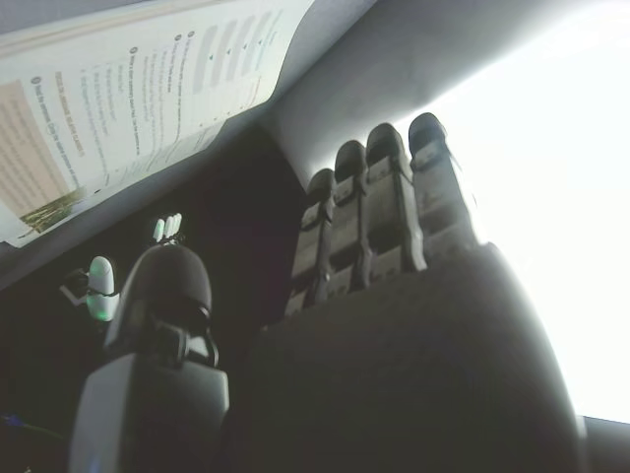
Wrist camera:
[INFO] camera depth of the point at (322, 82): 0.531 m.
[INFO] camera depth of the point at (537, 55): 0.347 m.
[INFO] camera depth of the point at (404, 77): 0.445 m.
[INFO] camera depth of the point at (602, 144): 0.355 m.
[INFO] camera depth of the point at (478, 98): 0.407 m.
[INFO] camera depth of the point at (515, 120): 0.396 m.
